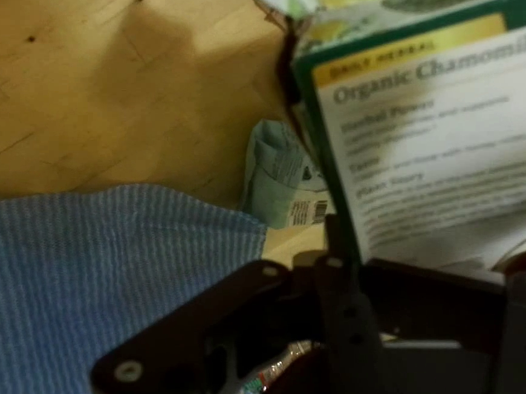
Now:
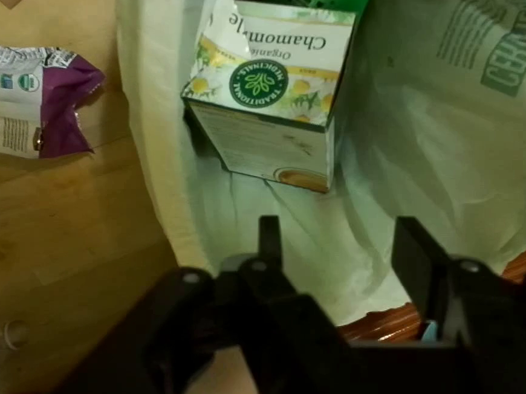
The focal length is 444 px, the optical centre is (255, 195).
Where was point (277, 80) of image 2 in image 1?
out of view
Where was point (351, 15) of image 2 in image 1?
out of view
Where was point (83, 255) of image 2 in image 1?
hidden
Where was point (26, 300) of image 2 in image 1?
hidden
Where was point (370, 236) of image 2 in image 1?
out of view
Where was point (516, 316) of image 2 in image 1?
on the gripper
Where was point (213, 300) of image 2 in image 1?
on the gripper
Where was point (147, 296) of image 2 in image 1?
on the gripper
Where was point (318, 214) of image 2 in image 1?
out of view
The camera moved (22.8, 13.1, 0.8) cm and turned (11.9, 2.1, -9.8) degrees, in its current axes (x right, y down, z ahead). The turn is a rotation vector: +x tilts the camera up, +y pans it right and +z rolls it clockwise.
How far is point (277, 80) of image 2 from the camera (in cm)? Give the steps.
Match in image 1: out of view, so can't triangulate
Depth by eye ≈ 22.7 cm
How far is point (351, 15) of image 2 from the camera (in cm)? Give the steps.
Match in image 1: out of view, so can't triangulate
Depth by eye ≈ 23.1 cm
